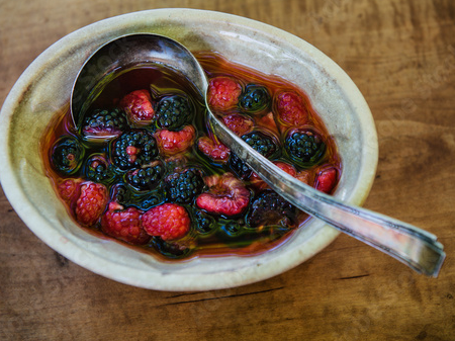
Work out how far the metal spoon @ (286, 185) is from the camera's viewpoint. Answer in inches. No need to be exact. Estimated at 11 in.
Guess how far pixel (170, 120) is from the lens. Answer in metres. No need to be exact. Estimated at 0.33 m.
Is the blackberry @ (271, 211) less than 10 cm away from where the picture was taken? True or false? False.
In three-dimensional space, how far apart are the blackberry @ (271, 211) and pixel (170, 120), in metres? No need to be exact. Approximately 0.07 m.
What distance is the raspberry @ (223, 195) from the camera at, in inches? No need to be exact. Around 12 in.
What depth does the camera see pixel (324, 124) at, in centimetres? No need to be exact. Looks like 32 cm.
